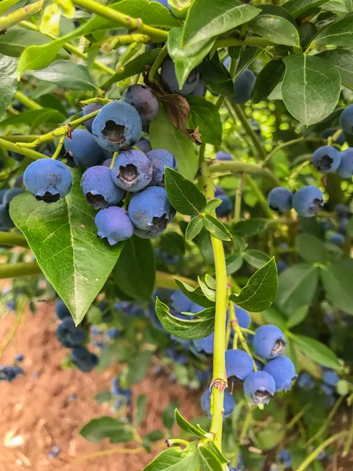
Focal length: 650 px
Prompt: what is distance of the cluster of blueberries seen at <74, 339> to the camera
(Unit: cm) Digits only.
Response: 44.9

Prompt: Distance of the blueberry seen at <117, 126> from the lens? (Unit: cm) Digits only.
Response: 22.5

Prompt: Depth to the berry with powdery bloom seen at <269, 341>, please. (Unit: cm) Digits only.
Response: 26.5

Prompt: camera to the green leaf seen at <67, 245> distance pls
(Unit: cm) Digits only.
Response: 23.6

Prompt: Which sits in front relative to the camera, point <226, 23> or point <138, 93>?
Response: point <226, 23>

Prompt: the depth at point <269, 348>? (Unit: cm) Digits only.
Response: 26.5

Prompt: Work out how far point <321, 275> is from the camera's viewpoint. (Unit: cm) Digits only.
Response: 39.7

